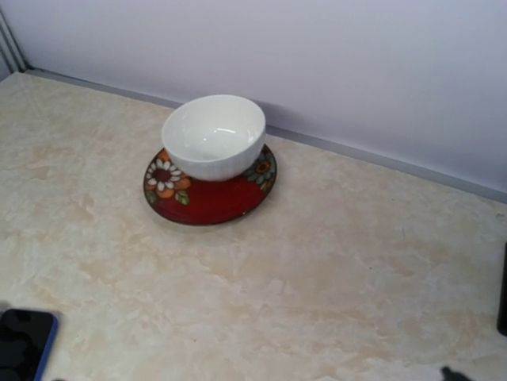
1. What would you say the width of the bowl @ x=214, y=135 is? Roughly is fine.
That'd be about 114 mm.
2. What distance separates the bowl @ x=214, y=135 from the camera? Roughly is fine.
The camera is 490 mm from the bowl @ x=214, y=135.
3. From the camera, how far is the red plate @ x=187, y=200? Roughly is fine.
Approximately 465 mm.
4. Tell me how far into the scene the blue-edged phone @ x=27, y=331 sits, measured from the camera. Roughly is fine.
It's roughly 363 mm from the lens.
